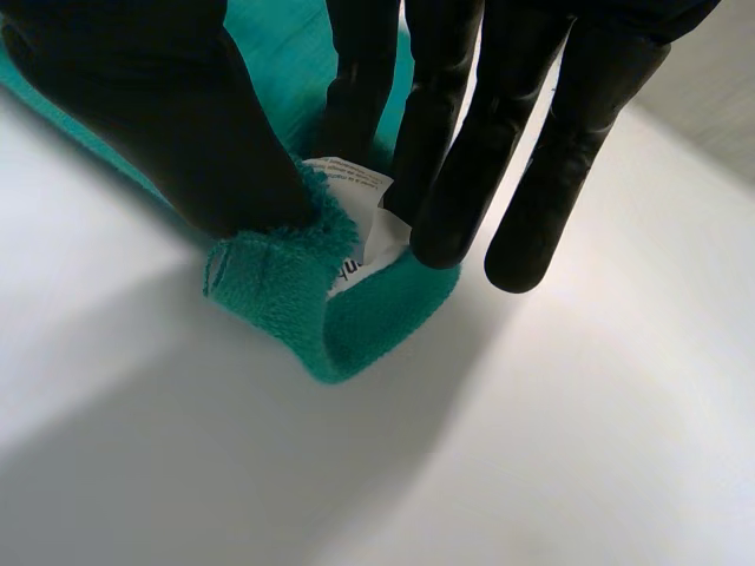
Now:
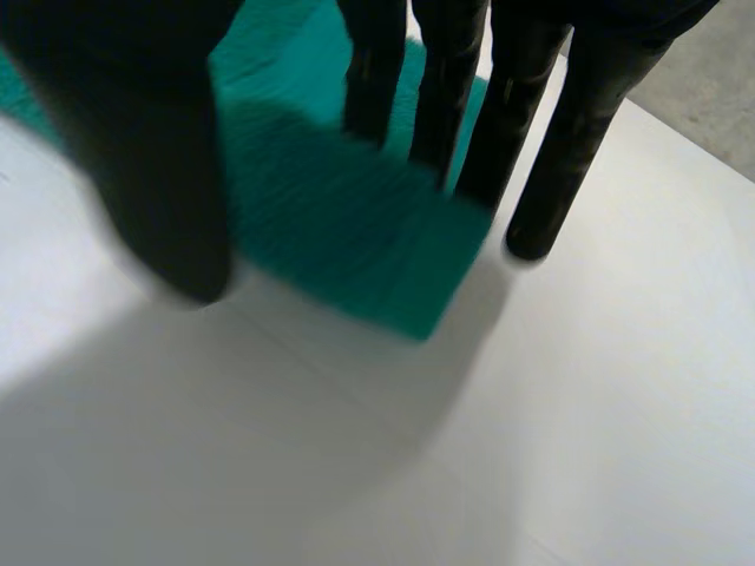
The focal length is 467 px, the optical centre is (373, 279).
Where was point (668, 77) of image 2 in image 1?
[739, 146]
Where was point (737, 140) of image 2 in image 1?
out of view
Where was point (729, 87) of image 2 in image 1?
out of view
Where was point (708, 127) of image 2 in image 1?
out of view
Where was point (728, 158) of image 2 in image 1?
out of view
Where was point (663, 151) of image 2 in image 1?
[731, 206]
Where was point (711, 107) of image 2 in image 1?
out of view
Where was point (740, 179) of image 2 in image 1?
out of view
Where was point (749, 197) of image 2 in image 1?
out of view
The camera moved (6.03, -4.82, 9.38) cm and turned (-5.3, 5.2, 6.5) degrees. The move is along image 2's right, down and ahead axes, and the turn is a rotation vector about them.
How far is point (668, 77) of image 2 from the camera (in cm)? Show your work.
In image 1: (739, 146)
Lens distortion: small
With the camera's turn undone = (739, 146) rotated by (5.3, -5.2, -6.5) degrees = (667, 70)
Parallax in y = 70 - 77 = -7 px, too small to triangulate
Depth by eye ~ 49.1 cm
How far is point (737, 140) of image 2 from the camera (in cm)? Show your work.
In image 1: out of view, so can't triangulate
Depth by eye ~ 49.2 cm
